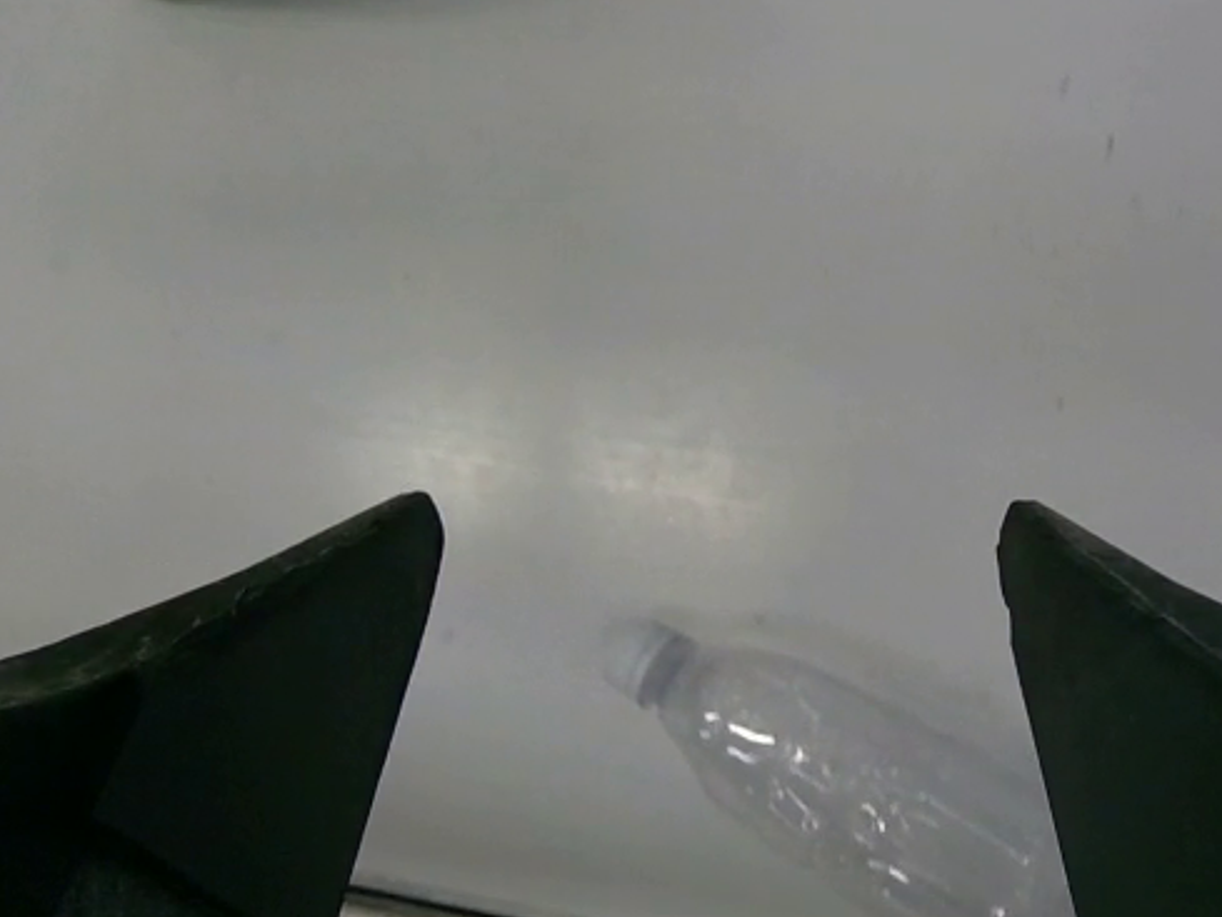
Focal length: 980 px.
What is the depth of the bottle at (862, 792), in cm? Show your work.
Actual size ≈ 7.5 cm
Edges: (813, 867), (913, 718)
Apparent size = √((913 - 813)² + (867 - 718)²) = 179 px
Distance = focal length · actual size / apparent size = 980 · 7.5 / 179 = 41.1 cm
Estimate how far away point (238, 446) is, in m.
0.483
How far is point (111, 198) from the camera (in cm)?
52.2
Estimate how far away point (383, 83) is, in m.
0.508
